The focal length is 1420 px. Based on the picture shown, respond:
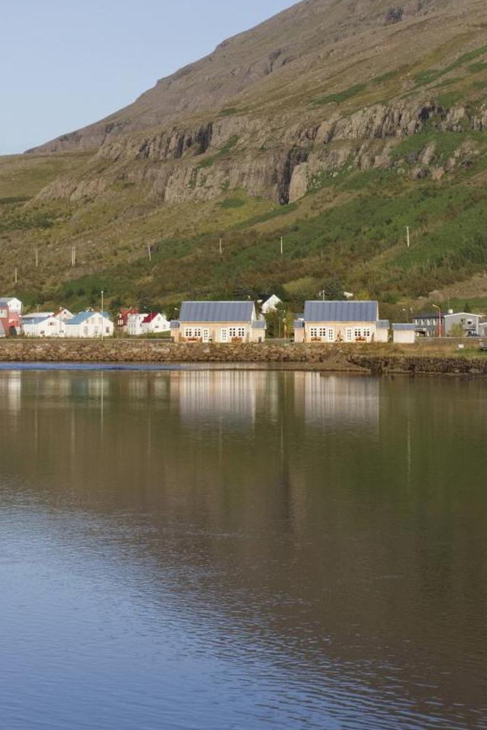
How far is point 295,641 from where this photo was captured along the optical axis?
94.2ft

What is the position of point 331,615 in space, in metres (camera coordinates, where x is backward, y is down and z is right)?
(-30.91, 5.35, 1.90)

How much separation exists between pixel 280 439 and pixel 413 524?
1069 inches

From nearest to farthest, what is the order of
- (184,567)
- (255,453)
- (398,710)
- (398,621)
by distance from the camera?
1. (398,710)
2. (398,621)
3. (184,567)
4. (255,453)

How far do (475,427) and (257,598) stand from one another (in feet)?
144

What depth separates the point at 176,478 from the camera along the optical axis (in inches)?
2147

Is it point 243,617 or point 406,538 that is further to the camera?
point 406,538

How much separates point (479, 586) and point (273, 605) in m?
5.04

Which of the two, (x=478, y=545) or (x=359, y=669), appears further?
(x=478, y=545)

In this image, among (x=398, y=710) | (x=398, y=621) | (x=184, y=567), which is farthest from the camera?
(x=184, y=567)

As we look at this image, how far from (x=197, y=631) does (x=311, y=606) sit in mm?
3325

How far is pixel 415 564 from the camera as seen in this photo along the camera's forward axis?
36.4 meters

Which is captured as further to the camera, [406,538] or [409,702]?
[406,538]

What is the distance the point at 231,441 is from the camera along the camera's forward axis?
2721 inches

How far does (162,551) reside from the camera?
126ft

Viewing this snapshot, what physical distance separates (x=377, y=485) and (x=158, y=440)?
2000cm

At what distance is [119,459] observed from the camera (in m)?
61.7

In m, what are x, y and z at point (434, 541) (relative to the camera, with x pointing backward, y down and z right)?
(-39.89, 4.89, 5.33)

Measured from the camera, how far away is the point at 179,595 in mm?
32888

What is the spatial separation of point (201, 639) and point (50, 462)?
32763 mm

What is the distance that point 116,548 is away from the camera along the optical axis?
129ft

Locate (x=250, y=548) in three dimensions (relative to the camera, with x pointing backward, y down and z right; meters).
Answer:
(-39.15, 4.98, 0.20)

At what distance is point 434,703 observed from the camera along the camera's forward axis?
953 inches
